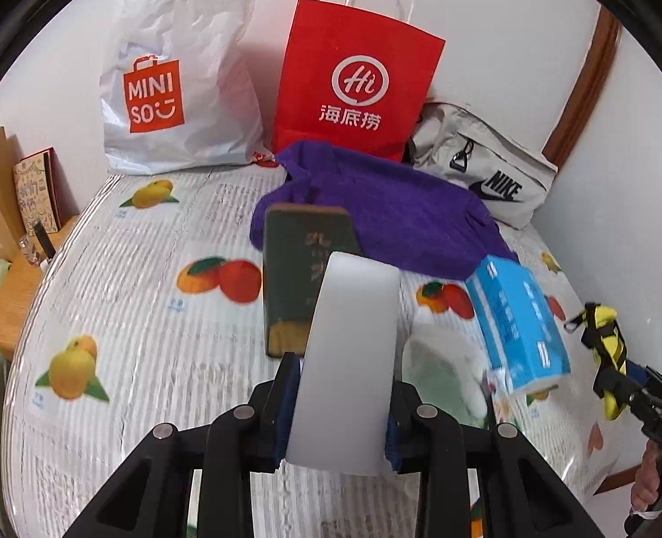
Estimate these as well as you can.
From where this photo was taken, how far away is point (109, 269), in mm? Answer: 216 millimetres or so.
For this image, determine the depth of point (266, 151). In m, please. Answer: I'd say 0.415 metres.
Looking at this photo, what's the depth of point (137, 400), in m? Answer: Estimated at 0.152 metres.
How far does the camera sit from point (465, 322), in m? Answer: 0.284 metres, roughly.
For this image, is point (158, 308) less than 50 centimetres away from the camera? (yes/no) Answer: yes
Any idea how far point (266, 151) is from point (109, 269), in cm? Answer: Close to 30.3 centimetres.
